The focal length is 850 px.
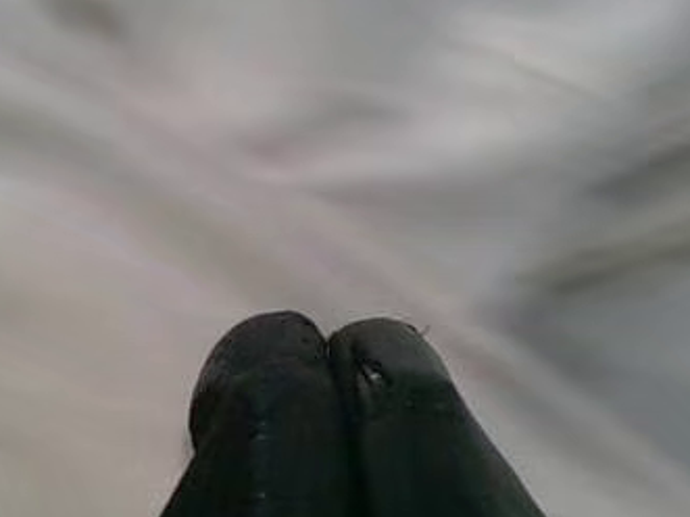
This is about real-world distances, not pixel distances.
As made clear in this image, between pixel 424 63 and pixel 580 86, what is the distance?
0.024m

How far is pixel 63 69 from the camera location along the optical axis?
133 mm

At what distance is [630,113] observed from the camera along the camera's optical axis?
0.137 m

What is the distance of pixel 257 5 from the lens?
0.423 feet

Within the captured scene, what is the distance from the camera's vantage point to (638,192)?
0.457ft

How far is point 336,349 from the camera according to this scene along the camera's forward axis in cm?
9.0

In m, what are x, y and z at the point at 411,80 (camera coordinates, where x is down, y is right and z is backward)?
(-0.027, 0.010, -0.135)

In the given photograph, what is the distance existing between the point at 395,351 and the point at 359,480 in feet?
0.054

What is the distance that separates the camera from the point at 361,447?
0.234ft

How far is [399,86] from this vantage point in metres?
0.134

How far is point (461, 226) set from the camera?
13.6cm

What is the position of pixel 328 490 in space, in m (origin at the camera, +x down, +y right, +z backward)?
(0.018, -0.001, -0.065)

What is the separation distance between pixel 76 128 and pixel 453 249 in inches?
2.46

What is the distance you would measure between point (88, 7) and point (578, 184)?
0.083 m

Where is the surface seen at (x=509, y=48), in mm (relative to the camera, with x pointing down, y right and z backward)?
(-32, 25, -135)

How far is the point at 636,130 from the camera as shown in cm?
13.8
